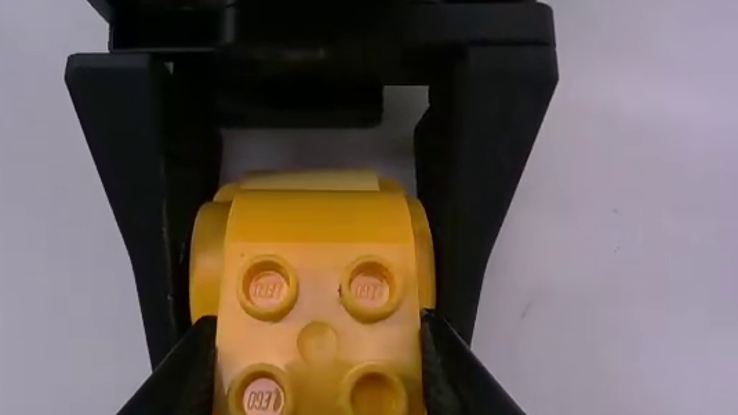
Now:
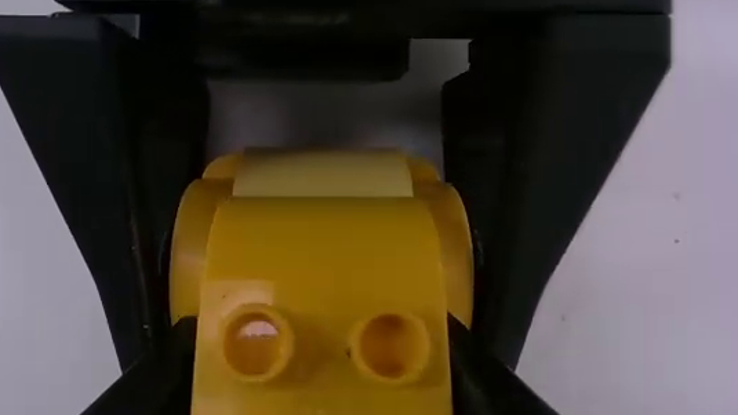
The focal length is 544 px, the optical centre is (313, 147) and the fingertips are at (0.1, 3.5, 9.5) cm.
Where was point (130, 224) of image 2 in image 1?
[161, 209]
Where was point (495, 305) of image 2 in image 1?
[450, 280]
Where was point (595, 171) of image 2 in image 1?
[511, 166]
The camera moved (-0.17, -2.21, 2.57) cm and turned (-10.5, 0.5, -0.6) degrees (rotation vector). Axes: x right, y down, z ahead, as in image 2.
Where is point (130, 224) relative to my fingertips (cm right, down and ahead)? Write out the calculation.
Same point in image 1: (161, 209)
Lens distortion: small
Without the rotation = (161, 209) rotated by (10.5, -0.5, 0.6) degrees = (156, 107)
Parallax in y = 107 - 224 = -117 px
Pixels from centre = 107 - 147 = -40 px
Depth = (focal length · move down - pixels from centre · move ahead) / parallax = (544 · (-2.21) - (-40) · 2.57) / (-117) = (-1202.24 - (-102.8)) / (-117) = -1099.44 / (-117) = 9.4 cm
Right of the camera = (x - centre x) · depth / focal length = (130 - 313) · 9.4 / 544 = -3.2 cm
Down from the camera = (y - centre y) · depth / focal length = (224 - 147) · 9.4 / 544 = 1.3 cm
Offset = (right, down, depth) - fingertips = (-3.2, 1.3, 9.4) - (0.1, 3.5, 9.5) = (-3.3, -2.2, -0.1) cm
Is that point where the fingertips would close? no
